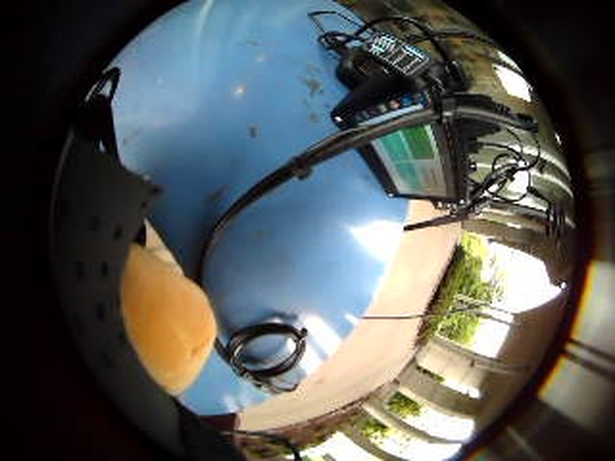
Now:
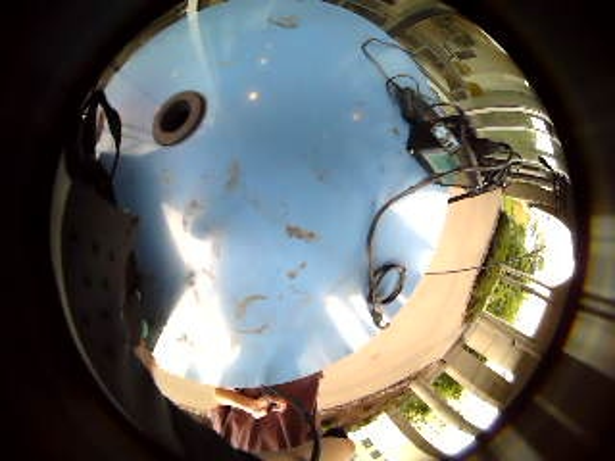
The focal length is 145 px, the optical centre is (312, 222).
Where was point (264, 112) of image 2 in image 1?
out of view
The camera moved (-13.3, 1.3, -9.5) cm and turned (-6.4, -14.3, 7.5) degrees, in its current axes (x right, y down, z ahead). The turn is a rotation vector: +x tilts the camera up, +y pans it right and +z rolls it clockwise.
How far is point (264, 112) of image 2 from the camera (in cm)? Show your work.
In image 1: out of view, so can't triangulate
Estimated depth ≈ 12.9 cm
